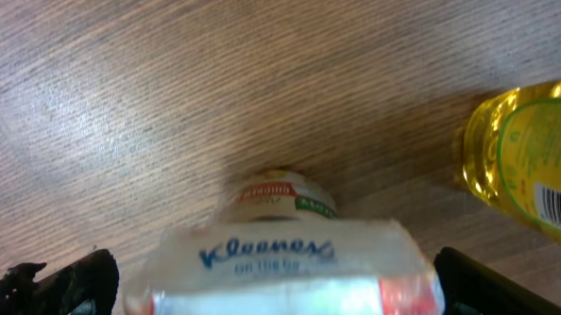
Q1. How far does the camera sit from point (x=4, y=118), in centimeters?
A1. 15.0 centimeters

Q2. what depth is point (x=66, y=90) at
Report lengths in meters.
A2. 0.147 meters

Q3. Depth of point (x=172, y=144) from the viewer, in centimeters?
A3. 15.4 centimeters

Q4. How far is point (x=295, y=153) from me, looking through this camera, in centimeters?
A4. 15.6 centimeters

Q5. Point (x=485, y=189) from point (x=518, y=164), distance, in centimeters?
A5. 2.7 centimeters

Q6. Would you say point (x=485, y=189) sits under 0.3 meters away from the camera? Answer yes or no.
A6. Yes

